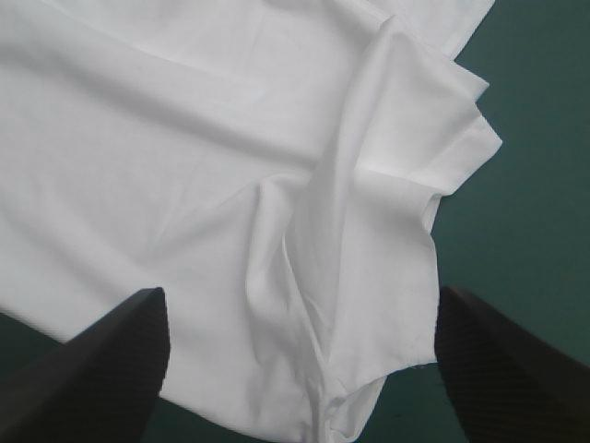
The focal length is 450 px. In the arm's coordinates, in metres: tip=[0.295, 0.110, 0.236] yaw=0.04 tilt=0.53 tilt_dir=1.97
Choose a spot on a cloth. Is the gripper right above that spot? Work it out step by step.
Cloth: at (253, 159)
Where the gripper would land: (346, 288)
Error right in the image: about -0.061 m
Error up in the image: about 0.079 m
Image right, in the arm's axes = (cos(yaw), sin(yaw)) = (cos(0.04), sin(0.04)) = (0.999, 0.040)
Image up, in the arm's axes = (-sin(yaw), cos(yaw)) = (-0.040, 0.999)
Move = error right * image right + error up * image up = -0.061 * (0.999, 0.040) + 0.079 * (-0.040, 0.999) = (-0.064, 0.076) m
Goal = tip + move = (0.295, 0.110) + (-0.064, 0.076) = (0.231, 0.186) m
Distance to move = sqrt((-0.064)^2 + 0.076^2) = 0.099 m
Lined up (within 0.02 m)? 0.099 >= 0.02, so no
